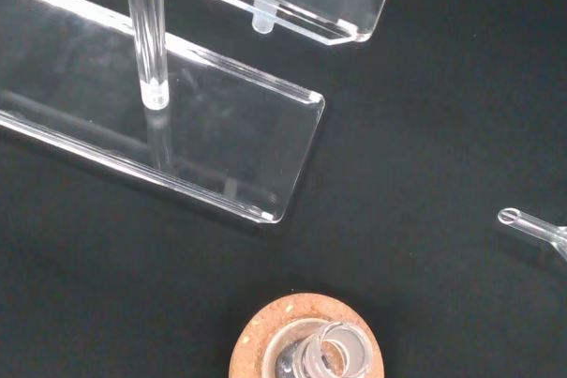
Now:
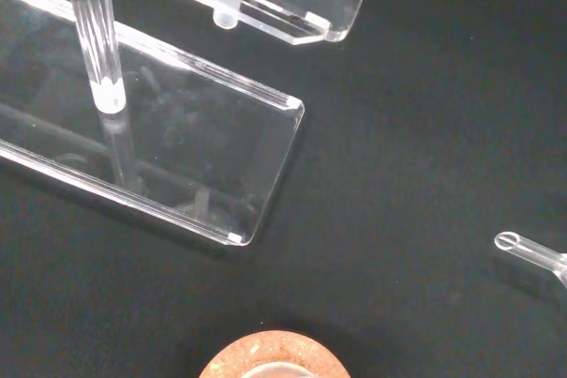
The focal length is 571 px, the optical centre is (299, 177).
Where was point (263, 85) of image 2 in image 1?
[288, 82]
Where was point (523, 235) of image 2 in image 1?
[523, 211]
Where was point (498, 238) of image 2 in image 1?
[500, 214]
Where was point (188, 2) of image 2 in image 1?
[219, 10]
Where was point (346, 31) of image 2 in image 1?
[369, 33]
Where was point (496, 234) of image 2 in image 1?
[499, 210]
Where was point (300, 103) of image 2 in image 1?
[321, 97]
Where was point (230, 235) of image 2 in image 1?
[262, 214]
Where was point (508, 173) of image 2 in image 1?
[509, 157]
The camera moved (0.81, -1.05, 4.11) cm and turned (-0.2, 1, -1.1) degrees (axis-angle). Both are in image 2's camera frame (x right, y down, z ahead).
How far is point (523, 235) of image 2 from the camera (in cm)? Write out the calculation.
Same point in image 1: (523, 211)
Lens distortion: small
Corrected for the turn = (523, 211) rotated by (0.2, -1, 1.1) degrees = (511, 213)
Shift in y = 213 - 235 = -22 px
Pixels from centre = 213 - 177 = 36 px
Depth = (focal length * move down - pixels from centre * move ahead) / shift = (571 * (-1.05) - 36 * 4.11) / (-22) = (-599.55 - 147.96) / (-22) = -747.51 / (-22) = 34.0 cm
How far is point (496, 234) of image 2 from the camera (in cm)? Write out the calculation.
Same point in image 1: (499, 210)
Lens distortion: small
Corrected for the turn = (499, 210) rotated by (0.2, -1, 1.1) degrees = (487, 212)
Shift in y = 212 - 234 = -22 px
Pixels from centre = 212 - 177 = 35 px
Depth = (focal length * move down - pixels from centre * move ahead) / shift = (571 * (-1.05) - 35 * 4.11) / (-22) = (-599.55 - 143.85) / (-22) = -743.4 / (-22) = 33.8 cm
